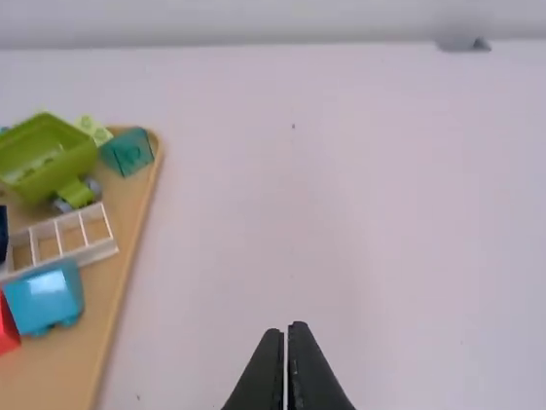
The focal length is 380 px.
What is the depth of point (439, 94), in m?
0.40
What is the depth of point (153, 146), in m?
0.34
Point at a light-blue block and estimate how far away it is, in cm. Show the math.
Location: (46, 299)
Edge pixels: (36, 271), (57, 324)
Span in the image = sqrt((57 - 36)^2 + (324 - 271)^2) = 57 px
Physical span: about 3.4 cm
Depth = focal length * physical span / span in the image = 380 * 3.4 / 57 = 22.7 cm
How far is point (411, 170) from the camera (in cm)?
32.2
